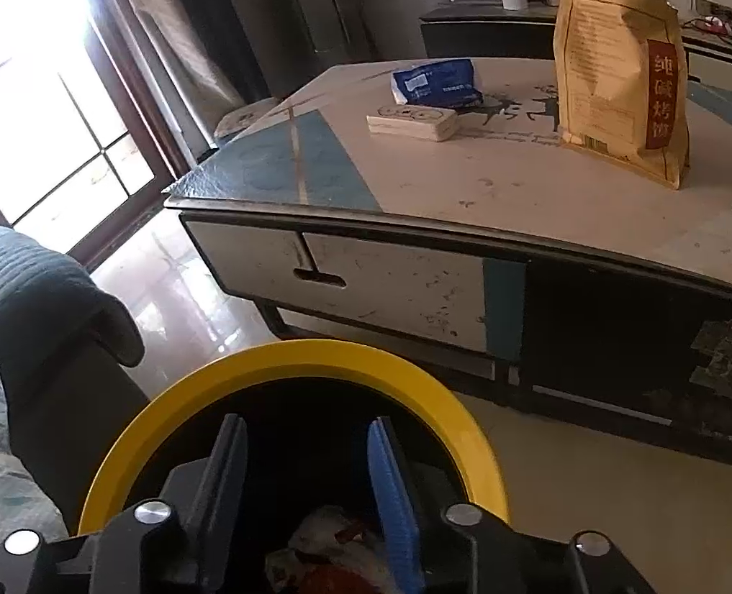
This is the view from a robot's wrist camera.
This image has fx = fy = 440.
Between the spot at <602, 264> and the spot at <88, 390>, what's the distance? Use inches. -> 34.6 inches
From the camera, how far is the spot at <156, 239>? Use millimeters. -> 1646 millimeters
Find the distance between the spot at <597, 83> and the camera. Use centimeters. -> 45.7 centimeters
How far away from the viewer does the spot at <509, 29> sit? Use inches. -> 51.9 inches
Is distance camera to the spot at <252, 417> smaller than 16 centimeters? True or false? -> False
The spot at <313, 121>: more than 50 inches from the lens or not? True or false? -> False
